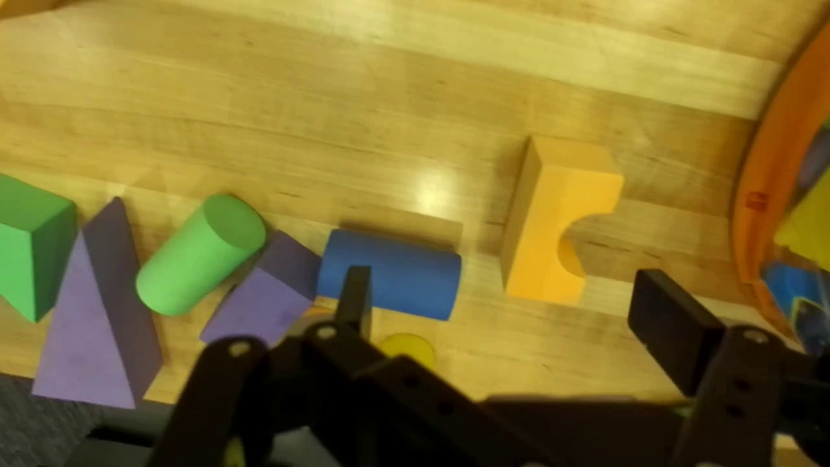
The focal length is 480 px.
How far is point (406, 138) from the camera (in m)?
0.25
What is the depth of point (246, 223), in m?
0.26
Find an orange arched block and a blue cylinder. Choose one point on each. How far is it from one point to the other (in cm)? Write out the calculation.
Orange arched block: pixel (542, 227), depth ≈ 22.2 cm
Blue cylinder: pixel (388, 276), depth ≈ 24.9 cm
Offset across the image ≈ 7.8 cm
Depth offset = 24.9 - 22.2 = 2.7 cm
Straight-line distance = √(offset across the image² + depth offset²) = √(7.8² + 2.7²) = 8.3 cm
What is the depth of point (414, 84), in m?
0.23
